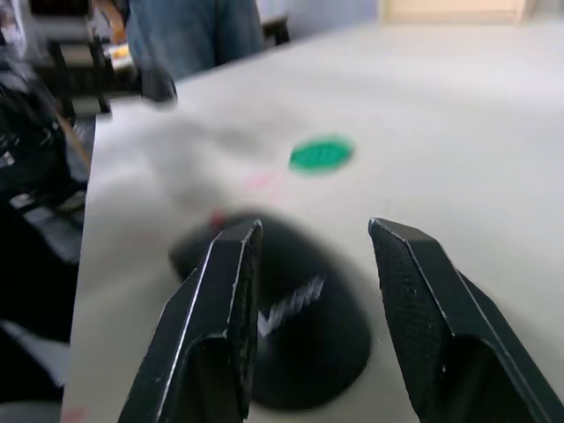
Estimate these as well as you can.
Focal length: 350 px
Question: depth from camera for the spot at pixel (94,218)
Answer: That's 25 cm.

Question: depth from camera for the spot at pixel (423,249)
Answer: That's 7 cm.

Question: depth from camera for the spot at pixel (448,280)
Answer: That's 6 cm.

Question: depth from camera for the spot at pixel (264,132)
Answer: That's 30 cm.

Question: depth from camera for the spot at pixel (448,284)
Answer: That's 6 cm.

